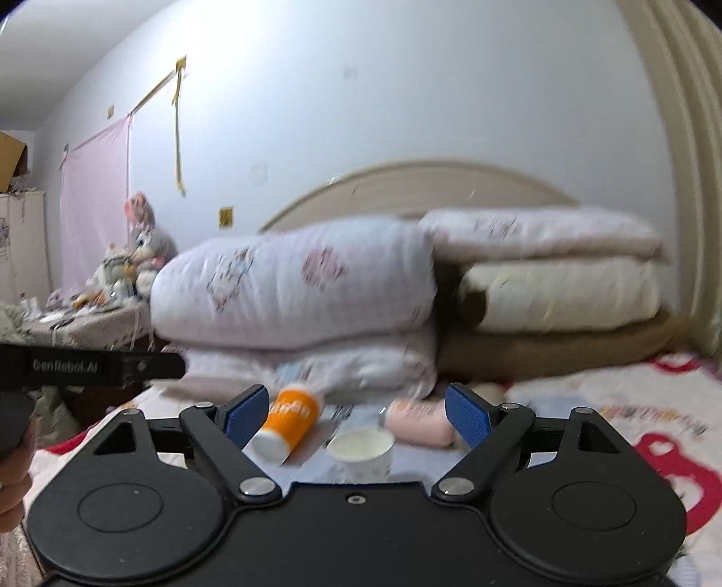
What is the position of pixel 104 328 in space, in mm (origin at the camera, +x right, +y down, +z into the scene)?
(-955, 57, 1023)

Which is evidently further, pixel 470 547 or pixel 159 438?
pixel 159 438

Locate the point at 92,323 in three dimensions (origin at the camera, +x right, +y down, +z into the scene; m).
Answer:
(-0.971, 0.035, 0.968)

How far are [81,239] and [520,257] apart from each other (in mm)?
2414

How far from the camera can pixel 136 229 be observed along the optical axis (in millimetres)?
1262

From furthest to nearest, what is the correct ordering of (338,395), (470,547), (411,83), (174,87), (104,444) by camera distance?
1. (174,87)
2. (411,83)
3. (338,395)
4. (104,444)
5. (470,547)

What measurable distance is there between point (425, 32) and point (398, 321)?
112.3 centimetres

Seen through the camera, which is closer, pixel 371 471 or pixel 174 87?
pixel 371 471

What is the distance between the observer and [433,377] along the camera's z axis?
1.961 feet

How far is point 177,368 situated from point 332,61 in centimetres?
131.9

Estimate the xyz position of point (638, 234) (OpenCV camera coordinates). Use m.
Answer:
(0.620, -0.173, 0.526)

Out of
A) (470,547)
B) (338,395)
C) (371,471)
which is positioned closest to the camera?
(470,547)

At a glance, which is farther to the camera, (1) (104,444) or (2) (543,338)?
(2) (543,338)

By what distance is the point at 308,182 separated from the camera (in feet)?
3.876

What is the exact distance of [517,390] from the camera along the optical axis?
0.603m

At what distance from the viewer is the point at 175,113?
1.262 m

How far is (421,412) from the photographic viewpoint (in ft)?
1.499

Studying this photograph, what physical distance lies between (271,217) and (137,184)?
35.47 inches

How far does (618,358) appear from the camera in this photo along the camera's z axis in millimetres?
562

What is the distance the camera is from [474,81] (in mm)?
926

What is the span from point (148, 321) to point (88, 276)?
1.036 metres

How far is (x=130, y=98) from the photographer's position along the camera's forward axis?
1.320 meters

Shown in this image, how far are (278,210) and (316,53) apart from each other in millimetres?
683
